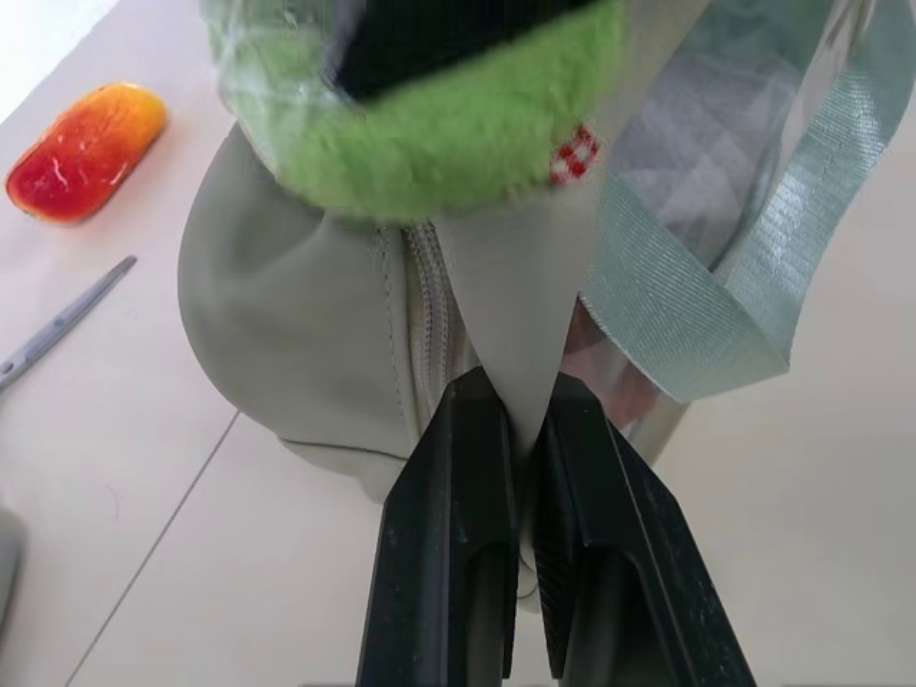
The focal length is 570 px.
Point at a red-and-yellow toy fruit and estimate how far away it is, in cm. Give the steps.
Position in the image: (86, 148)
Opposite edges: (32, 213), (147, 89)
Size in the image = sqrt((147 - 32)^2 + (213 - 89)^2) = 169 px
Physical size ≈ 11.3 cm
Depth = focal length * physical size / size in the image = 570 * 11.3 / 169 = 38.1 cm
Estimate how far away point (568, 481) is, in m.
0.065
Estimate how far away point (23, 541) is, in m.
0.262
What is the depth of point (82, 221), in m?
0.378
